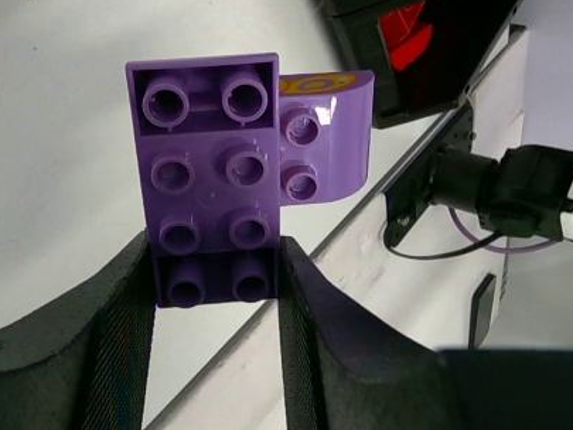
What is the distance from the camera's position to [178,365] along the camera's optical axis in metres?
0.383

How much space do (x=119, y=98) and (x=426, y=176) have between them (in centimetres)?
40.5

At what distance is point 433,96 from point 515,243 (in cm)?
72.5

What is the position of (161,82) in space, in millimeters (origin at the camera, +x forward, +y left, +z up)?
(106, 25, 26)

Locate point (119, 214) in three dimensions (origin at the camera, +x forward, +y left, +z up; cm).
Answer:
(30.1, 9.2, 0.0)

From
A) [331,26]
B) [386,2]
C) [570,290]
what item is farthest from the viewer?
[570,290]

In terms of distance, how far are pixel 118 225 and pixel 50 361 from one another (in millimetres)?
245

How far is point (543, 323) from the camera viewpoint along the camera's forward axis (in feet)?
3.897

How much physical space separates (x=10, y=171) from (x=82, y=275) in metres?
0.075

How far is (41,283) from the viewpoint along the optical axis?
10.76 inches

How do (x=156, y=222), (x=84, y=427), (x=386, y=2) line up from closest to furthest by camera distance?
(x=84, y=427) < (x=156, y=222) < (x=386, y=2)

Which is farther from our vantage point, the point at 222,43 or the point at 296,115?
the point at 222,43

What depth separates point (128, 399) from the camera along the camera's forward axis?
107mm

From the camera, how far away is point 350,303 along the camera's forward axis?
100mm

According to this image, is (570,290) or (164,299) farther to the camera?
(570,290)

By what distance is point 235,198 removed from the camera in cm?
12.4

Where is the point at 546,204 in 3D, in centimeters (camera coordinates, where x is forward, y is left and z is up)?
(52.3, -23.6, 1.1)

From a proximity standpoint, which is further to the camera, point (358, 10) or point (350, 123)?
point (358, 10)

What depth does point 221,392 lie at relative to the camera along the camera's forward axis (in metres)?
0.429

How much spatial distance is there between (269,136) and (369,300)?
0.526 m

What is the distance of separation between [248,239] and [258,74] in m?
0.038

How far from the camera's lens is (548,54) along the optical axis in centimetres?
76.3

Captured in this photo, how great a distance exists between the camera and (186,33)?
0.299 metres
